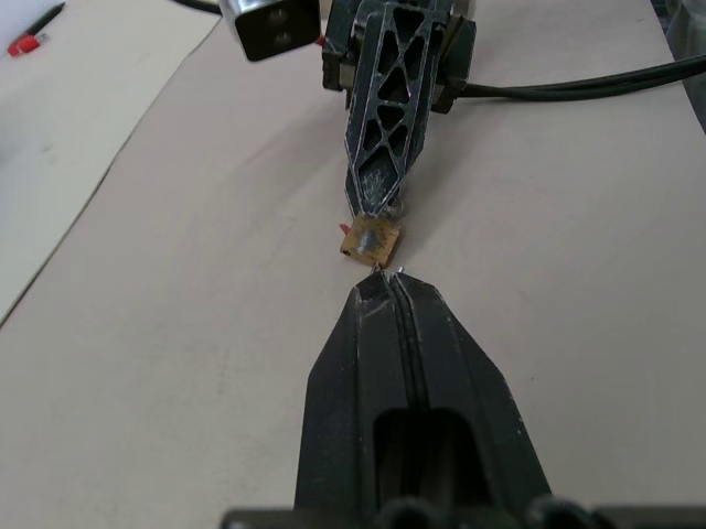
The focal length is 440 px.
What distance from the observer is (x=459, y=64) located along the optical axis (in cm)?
18.4

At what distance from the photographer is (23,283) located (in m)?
0.295

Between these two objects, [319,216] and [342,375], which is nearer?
[342,375]

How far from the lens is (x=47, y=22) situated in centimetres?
67.4

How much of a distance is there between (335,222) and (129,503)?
0.522 ft

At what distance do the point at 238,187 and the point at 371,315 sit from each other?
8.91 inches

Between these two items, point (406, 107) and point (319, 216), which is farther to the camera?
point (319, 216)

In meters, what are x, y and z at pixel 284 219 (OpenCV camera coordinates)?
(-0.040, -0.024, 0.248)

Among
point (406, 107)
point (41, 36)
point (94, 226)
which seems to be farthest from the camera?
point (41, 36)

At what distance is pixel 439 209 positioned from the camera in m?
0.218

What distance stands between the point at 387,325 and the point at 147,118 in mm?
386

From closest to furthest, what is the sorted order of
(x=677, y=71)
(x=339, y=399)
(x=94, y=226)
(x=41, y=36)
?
(x=339, y=399)
(x=677, y=71)
(x=94, y=226)
(x=41, y=36)

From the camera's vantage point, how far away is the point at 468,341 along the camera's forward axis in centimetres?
7.2

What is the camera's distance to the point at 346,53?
0.187 m

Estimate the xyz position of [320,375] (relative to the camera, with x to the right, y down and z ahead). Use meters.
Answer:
(-0.005, 0.018, 0.070)

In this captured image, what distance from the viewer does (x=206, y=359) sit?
210 mm

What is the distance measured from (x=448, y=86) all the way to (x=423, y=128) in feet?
0.093

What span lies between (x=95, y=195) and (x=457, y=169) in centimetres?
27.4

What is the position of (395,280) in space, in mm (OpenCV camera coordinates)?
(8, 4, 88)

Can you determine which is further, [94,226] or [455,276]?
[94,226]

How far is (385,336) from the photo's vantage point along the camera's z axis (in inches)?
2.75

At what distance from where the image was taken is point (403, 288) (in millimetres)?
83

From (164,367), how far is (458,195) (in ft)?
0.558
